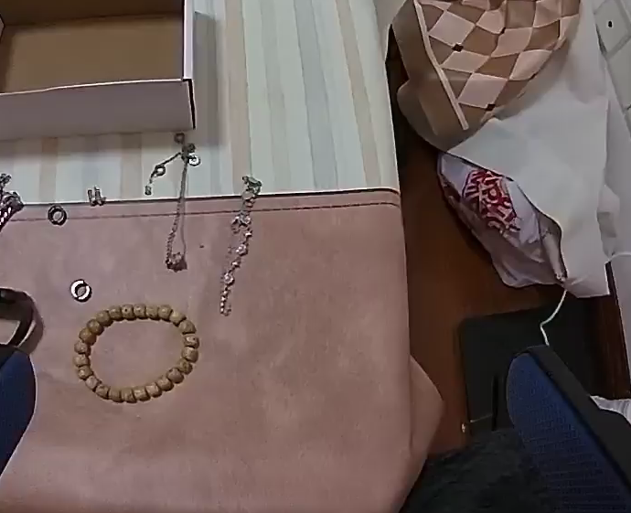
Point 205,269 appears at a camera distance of 385 mm.
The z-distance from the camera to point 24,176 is 382 mm.
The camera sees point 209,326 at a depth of 375 mm.
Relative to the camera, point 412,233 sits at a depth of 886 mm.
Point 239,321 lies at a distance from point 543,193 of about 501 mm.
